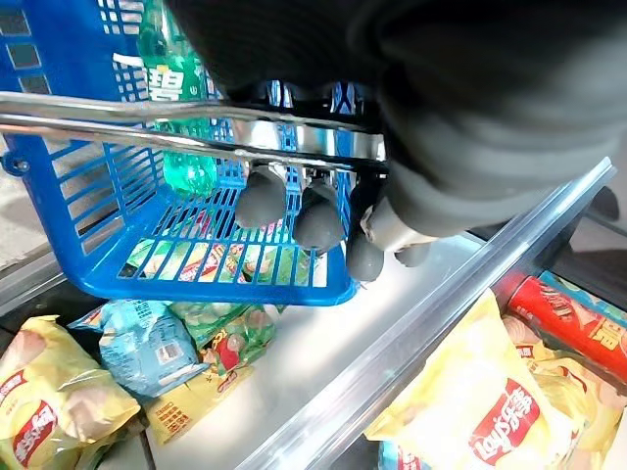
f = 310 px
<question>closer to camera: point (19, 123) or point (347, 75)?</question>
<answer>point (347, 75)</answer>
<question>How far is point (54, 127) from me, looking through this camera? A rough figure will do.</question>
<answer>Depth: 10 cm.</answer>
<question>Say the depth of point (545, 214). A rough figure will do.</question>
<answer>Maybe 38 cm.</answer>
<question>What's the camera's distance to point (256, 121)? A rough figure will do.</question>
<answer>The depth is 10 cm.</answer>
<question>In this image, which is closer: point (480, 383) or point (187, 438)?</question>
<answer>Should be point (480, 383).</answer>
<question>Find the distance between point (256, 121) and point (545, 214). A rough figure will do.</question>
<answer>Best guess: 41 cm.</answer>
